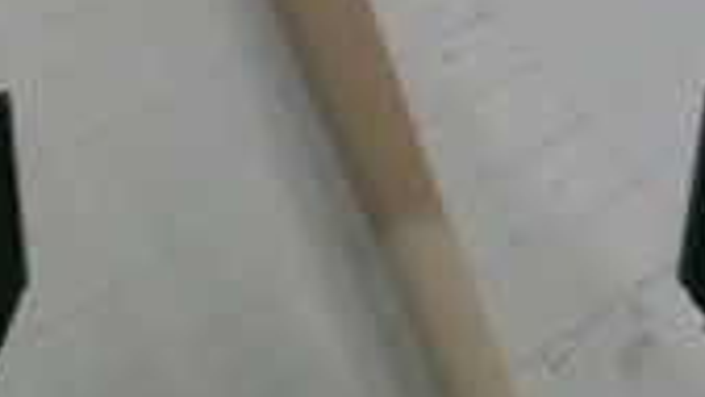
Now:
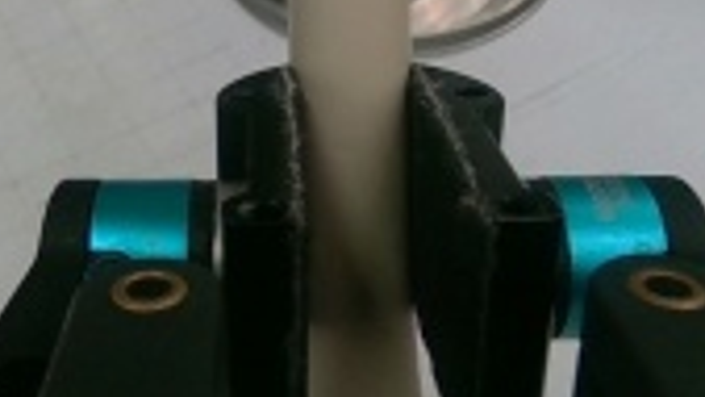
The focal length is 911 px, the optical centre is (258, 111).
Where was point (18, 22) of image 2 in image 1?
out of view
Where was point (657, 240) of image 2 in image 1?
on the gripper
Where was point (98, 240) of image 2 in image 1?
on the gripper
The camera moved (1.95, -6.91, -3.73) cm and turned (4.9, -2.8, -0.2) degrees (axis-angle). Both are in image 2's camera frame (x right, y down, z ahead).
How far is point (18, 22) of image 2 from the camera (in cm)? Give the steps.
In image 1: out of view, so can't triangulate
Estimated depth ≈ 37.0 cm
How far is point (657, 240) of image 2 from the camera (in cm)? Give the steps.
In image 1: it moves with the camera, so can't triangulate
Estimated depth ≈ 7.6 cm
